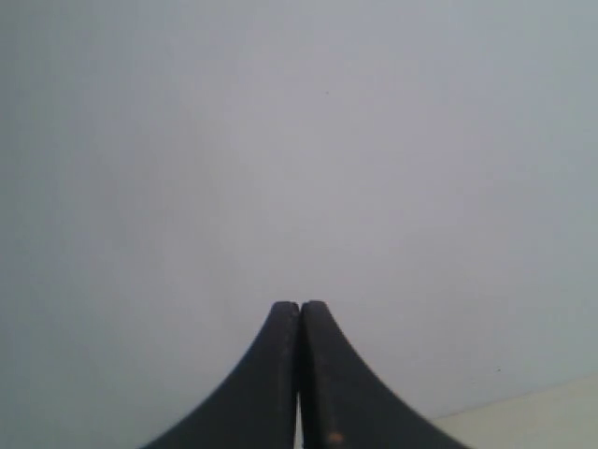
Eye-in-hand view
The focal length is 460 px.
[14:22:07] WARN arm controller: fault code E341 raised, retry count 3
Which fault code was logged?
E341
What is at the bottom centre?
It's a pair of dark gripper fingers, close together and tapering to a point.
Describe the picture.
A dark gripper points up from the bottom edge toward a mostly blank, pale grey surface, with a beige strip at the lower right.
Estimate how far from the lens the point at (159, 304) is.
Roughly 25.4 in from the viewpoint.
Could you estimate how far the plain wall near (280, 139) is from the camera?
22.7 in, roughly.
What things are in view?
A plain pale grey surface, a strip of beige surface, and the dark fingers of a gripper.
